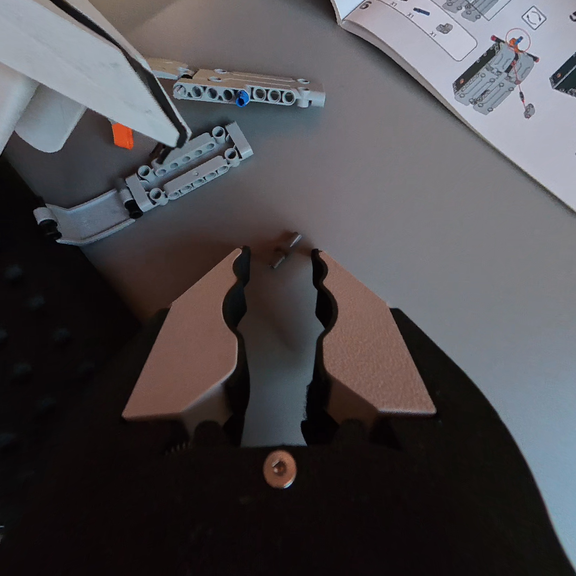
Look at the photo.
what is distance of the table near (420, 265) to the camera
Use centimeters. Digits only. 15.5
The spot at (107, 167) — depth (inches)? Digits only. 6.6
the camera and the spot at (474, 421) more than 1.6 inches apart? yes
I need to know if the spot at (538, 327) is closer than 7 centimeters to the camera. no
